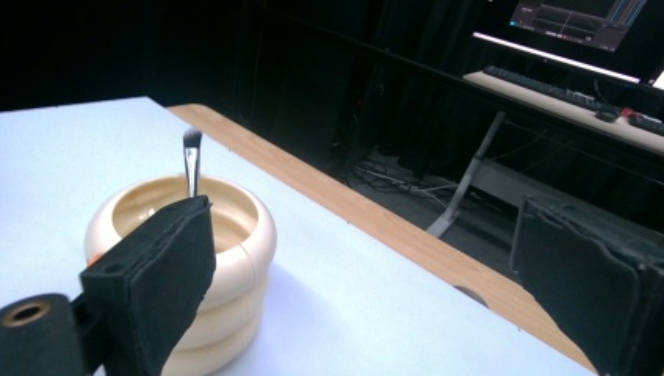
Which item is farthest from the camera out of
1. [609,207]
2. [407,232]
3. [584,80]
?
[609,207]

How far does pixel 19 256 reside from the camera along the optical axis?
0.257 metres

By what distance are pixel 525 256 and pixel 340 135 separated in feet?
5.510

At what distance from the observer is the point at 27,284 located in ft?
0.788

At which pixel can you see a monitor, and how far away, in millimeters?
(580, 19), 1271 millimeters

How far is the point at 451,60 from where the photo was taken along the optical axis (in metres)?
1.870

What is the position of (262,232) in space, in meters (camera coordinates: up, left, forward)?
(-0.026, 0.040, 0.198)

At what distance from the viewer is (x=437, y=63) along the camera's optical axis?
6.291 feet

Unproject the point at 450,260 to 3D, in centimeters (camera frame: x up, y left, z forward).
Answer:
(-9.0, -14.6, 41.7)

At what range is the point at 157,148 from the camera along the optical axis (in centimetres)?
43.2

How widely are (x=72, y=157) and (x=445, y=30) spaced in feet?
6.306

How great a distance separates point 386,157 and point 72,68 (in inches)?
67.71

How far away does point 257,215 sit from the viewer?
21.0 centimetres

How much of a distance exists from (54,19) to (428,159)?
1818 mm

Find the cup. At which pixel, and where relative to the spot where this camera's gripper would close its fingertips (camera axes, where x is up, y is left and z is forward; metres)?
(241,271), offset (-0.038, 0.056, 0.067)

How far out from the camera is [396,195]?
1984 millimetres

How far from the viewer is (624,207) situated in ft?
4.638

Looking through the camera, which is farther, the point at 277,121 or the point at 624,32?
the point at 277,121

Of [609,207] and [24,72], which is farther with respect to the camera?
[609,207]
